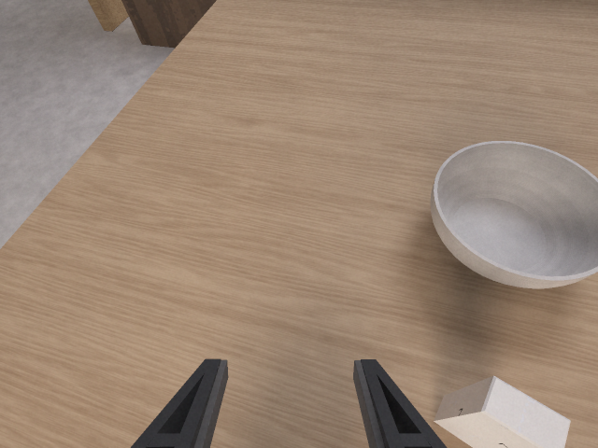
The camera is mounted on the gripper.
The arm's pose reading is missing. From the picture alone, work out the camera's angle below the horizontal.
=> 57 deg
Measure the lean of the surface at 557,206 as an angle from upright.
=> 42 deg
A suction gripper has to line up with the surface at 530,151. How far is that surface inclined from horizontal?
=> 86 deg
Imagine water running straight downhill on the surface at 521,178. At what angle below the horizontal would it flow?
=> 54 deg
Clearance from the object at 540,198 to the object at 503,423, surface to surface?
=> 2.6 inches
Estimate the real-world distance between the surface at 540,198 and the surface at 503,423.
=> 6.9 inches
